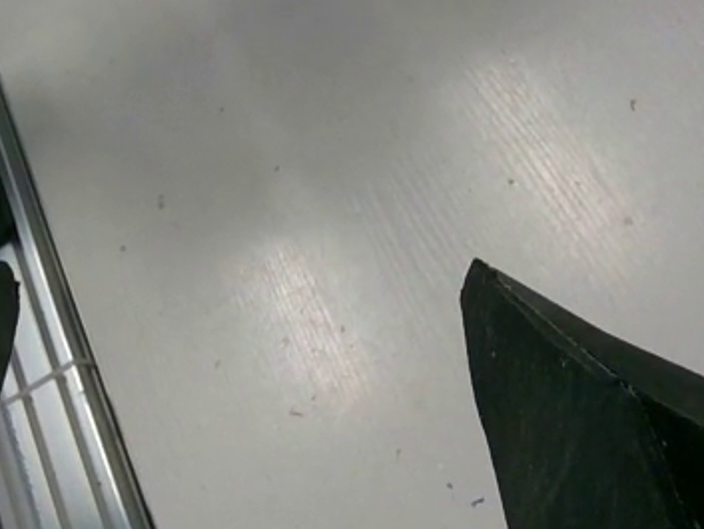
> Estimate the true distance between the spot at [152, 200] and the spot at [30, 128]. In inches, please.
5.0 in.
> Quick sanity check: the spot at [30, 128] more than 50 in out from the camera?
No.
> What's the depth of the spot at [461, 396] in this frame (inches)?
17.3 in.
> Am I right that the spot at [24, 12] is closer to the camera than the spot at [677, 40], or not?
No.
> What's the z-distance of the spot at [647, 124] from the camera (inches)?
17.0 in.
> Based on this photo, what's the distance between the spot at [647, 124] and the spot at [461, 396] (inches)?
6.9 in.
